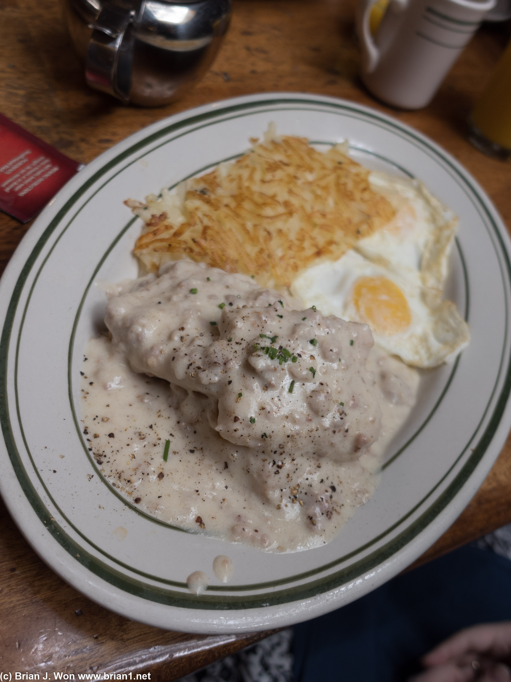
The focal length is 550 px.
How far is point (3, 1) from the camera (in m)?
0.376
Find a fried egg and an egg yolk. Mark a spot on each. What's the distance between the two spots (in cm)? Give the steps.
Fried egg: pixel (396, 279), depth ≈ 34.6 cm
Egg yolk: pixel (381, 305), depth ≈ 33.1 cm
Gap across the image ≈ 2.1 cm
Depth gap = 34.6 − 33.1 = 1.5 cm
Total distance = √(gap across the image² + depth gap²) = √(2.1² + 1.5²) = 2.6 cm
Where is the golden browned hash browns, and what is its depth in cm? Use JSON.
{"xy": [267, 214], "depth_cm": 32.2}
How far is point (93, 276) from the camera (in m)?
0.280
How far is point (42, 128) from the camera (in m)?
0.334
